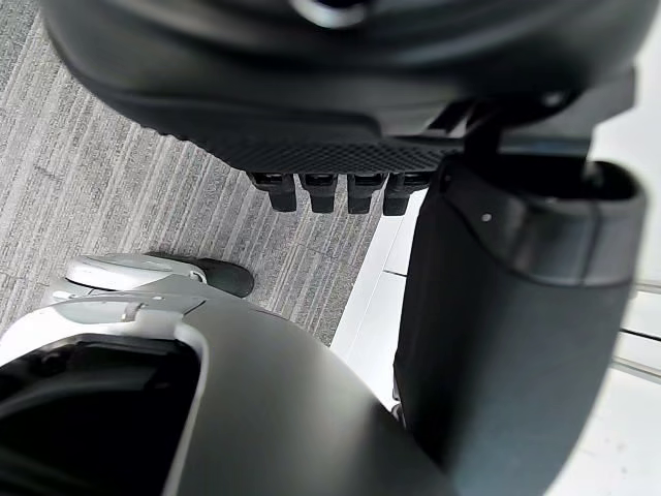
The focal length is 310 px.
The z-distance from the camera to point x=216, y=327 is 2.7 in.
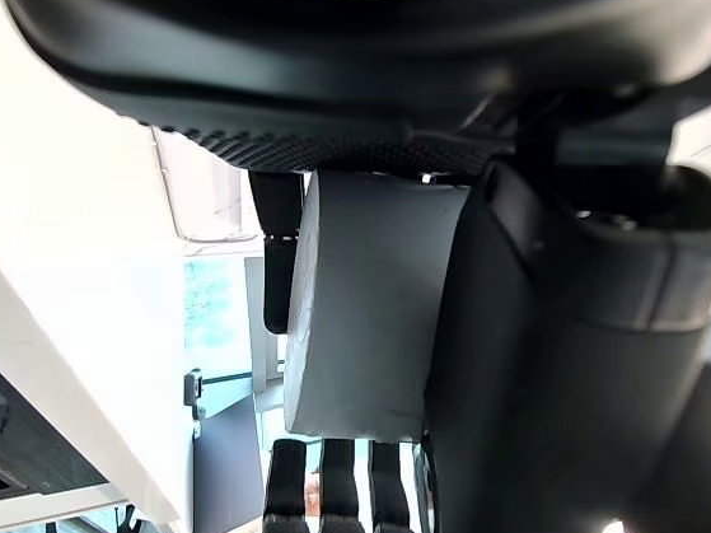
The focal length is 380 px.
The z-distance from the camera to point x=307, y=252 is 3.5 in.
